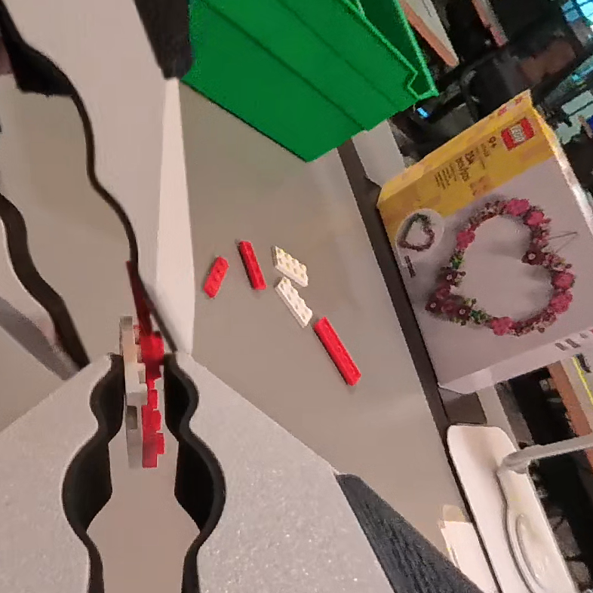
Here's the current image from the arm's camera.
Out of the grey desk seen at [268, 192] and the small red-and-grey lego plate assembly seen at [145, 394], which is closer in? the small red-and-grey lego plate assembly
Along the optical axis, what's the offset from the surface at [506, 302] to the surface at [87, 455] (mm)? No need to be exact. -462 millimeters
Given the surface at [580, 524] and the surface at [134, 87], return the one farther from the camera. the surface at [580, 524]
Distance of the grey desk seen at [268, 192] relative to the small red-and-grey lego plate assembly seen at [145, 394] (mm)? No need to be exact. 344 millimeters
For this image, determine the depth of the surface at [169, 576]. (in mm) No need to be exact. 220 millimeters
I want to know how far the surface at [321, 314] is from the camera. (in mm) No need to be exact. 443 millimeters
